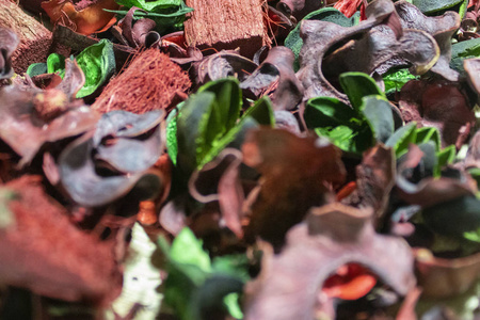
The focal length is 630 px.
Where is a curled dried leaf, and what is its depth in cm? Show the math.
Pixel: (289, 179)
Endpoints: (265, 239), (305, 138)
Apparent span = √((305 − 265)² + (239 − 138)²) = 109 px
Physical span ≈ 2.7 cm
Depth = focal length × physical span / apparent span = 630 × 2.7 / 109 = 15.6 cm
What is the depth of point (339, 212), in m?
0.141
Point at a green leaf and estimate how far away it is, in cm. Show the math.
Pixel: (193, 129)
Endpoints: (186, 170), (201, 92)
Apparent span = √((201 − 186)² + (170 − 92)²) = 79 px
Physical span ≈ 2.0 cm
Depth = focal length × physical span / apparent span = 630 × 2.0 / 79 = 15.9 cm
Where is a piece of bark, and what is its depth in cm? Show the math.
Pixel: (145, 85)
Endpoints: (92, 105), (185, 72)
Apparent span = √((185 − 92)² + (105 − 72)²) = 99 px
Physical span ≈ 3.1 cm
Depth = focal length × physical span / apparent span = 630 × 3.1 / 99 = 19.7 cm
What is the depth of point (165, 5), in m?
0.236
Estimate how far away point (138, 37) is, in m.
0.221
